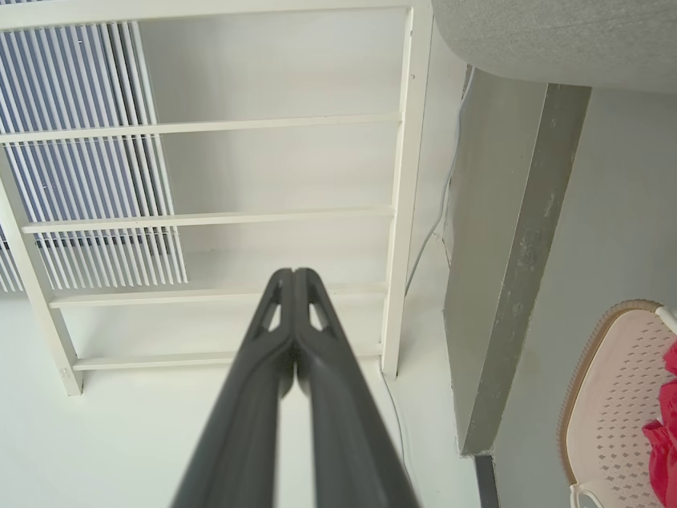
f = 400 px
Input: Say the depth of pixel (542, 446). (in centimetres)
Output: It's roughly 84 centimetres from the lens.
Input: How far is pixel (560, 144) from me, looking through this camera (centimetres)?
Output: Its depth is about 69 centimetres.
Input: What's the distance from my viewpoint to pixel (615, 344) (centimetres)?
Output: Depth: 48 centimetres.
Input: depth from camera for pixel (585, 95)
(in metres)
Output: Estimated at 0.65 metres.
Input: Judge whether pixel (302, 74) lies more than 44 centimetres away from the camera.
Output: Yes.
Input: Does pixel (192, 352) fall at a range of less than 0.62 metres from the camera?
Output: No.
